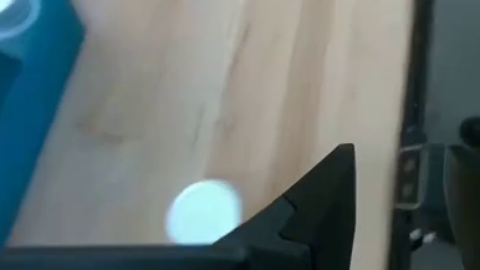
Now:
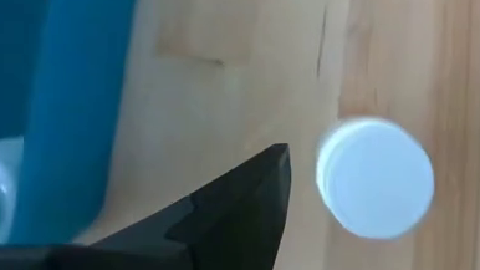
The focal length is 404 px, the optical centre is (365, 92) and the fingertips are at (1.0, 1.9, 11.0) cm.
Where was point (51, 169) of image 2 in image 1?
out of view
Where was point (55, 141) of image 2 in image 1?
out of view
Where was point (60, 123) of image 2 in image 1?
out of view
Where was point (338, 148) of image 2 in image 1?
[181, 200]
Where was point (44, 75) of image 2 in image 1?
out of view
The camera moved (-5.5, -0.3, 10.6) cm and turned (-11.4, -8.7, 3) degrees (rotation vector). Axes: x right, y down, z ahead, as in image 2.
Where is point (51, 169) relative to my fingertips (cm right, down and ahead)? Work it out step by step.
In image 1: out of view, so can't triangulate
Depth by eye ~ 12.9 cm
Right of the camera ~ -10.2 cm
Down from the camera ~ 2.5 cm
Offset = (right, down, depth) - fingertips = (-10.2, 2.5, 12.9) - (1.0, 1.9, 11.0) = (-11.2, 0.6, 1.9) cm
Between the fingers? no
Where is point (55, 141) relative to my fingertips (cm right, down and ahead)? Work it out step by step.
In image 1: out of view, so can't triangulate
Depth by eye ~ 12.9 cm
Right of the camera = (x - centre x) * depth / focal length = (55 - 365) * 12.9 / 404 = -9.9 cm
Down from the camera = (y - centre y) * depth / focal length = (141 - 92) * 12.9 / 404 = 1.6 cm
Offset = (right, down, depth) - fingertips = (-9.9, 1.6, 12.9) - (1.0, 1.9, 11.0) = (-10.9, -0.3, 1.9) cm
Between the fingers? no
